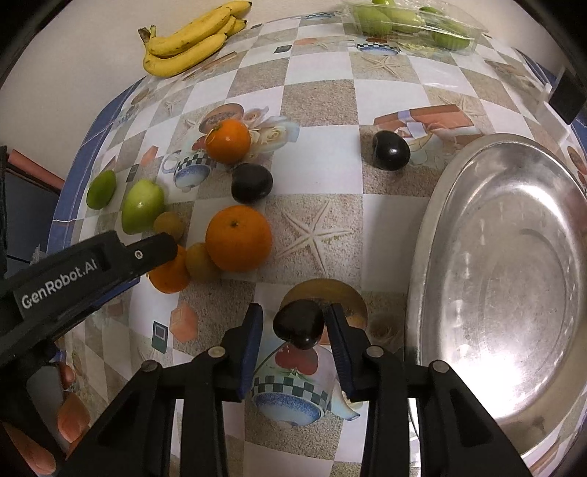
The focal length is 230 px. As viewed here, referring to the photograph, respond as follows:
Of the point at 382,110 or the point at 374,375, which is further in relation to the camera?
the point at 382,110

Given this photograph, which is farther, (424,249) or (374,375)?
(424,249)

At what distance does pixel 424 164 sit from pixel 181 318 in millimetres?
213

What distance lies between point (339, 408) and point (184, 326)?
12.5cm

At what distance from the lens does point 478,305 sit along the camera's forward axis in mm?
103

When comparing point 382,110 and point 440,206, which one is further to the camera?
point 382,110

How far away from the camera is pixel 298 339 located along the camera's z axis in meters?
0.11

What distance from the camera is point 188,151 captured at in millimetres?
193

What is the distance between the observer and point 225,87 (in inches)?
7.95

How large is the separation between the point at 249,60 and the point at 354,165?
218 mm

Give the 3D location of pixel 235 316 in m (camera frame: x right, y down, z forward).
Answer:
(-0.039, 0.043, 0.144)

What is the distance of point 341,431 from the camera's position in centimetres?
10.9

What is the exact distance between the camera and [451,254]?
4.36 inches

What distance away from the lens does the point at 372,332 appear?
0.12 meters

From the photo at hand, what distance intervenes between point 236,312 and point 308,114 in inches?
6.51

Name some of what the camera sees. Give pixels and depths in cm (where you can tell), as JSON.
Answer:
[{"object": "dark plum", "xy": [299, 324], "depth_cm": 11.3}, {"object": "black box", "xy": [566, 97]}, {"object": "large steel plate", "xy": [513, 275]}]

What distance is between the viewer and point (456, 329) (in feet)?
0.34

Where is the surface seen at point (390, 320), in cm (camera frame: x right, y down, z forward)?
(5.7, 4.0, 11.9)
